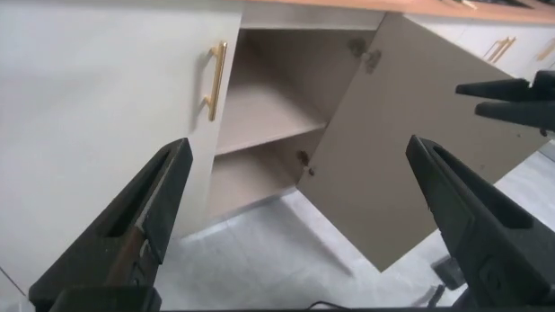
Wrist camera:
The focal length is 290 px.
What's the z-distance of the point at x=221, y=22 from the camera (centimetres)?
40.0 centimetres
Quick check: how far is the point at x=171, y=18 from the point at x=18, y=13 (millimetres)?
143 millimetres
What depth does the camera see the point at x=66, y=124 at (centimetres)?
37.7 centimetres
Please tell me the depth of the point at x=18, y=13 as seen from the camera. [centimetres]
26.8 centimetres
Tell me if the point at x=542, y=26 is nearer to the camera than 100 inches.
Yes
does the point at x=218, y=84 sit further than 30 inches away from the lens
No
